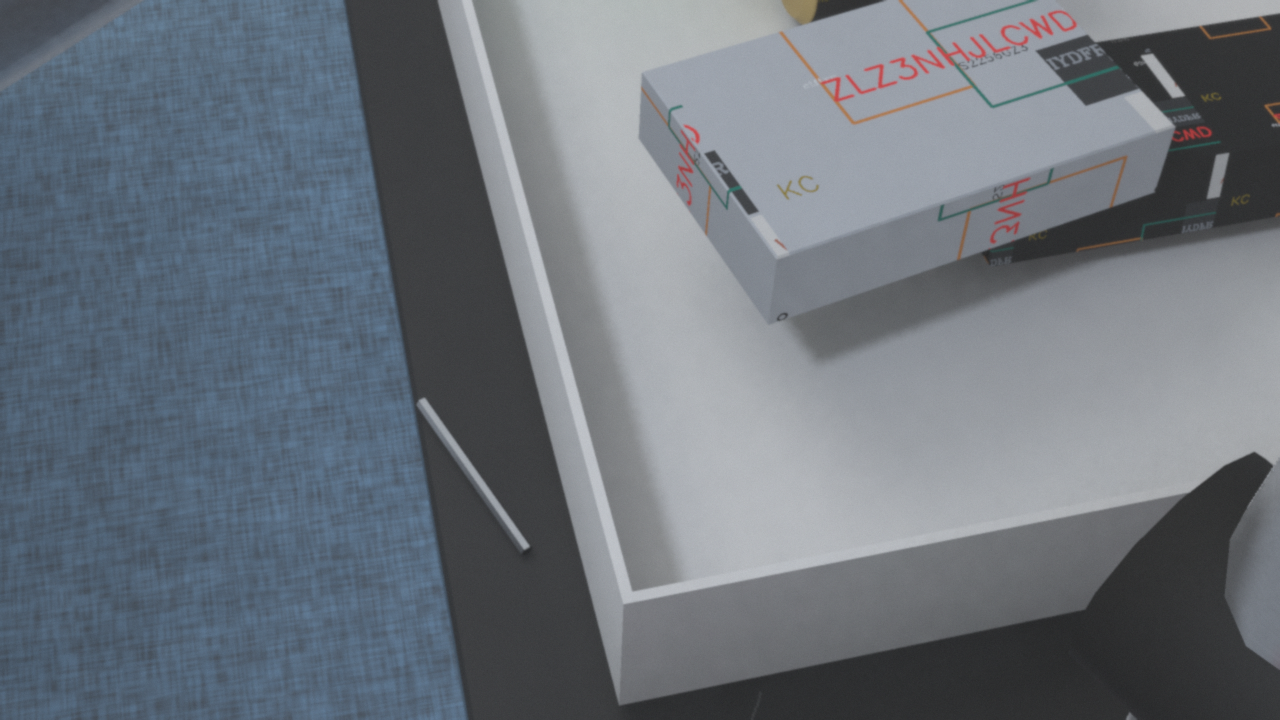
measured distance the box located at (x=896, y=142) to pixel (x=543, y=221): 17 cm
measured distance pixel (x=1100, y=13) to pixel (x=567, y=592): 40 cm
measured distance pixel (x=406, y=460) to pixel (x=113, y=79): 56 cm
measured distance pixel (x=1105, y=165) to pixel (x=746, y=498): 19 cm
